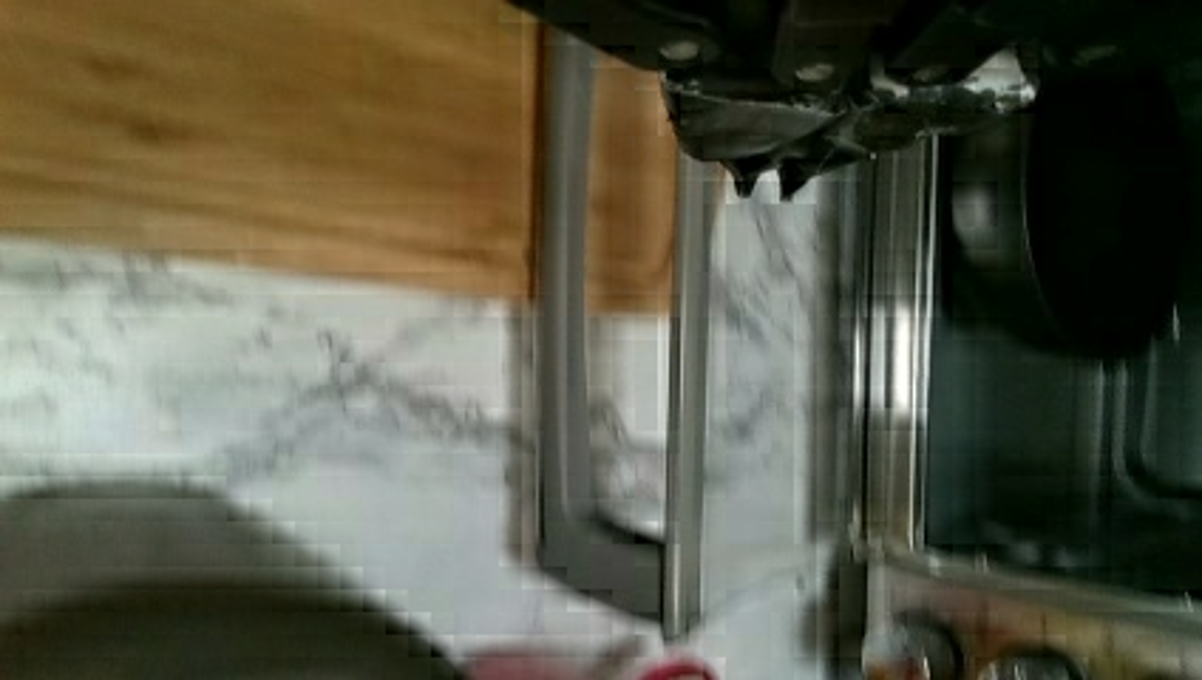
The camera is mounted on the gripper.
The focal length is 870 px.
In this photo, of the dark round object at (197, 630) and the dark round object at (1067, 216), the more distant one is the dark round object at (1067, 216).
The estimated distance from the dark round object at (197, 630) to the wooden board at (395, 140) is 18.2 cm.
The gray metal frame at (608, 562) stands 8.2 cm high.
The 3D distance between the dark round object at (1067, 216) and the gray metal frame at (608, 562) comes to 31.2 cm.
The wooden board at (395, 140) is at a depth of 29.7 cm.
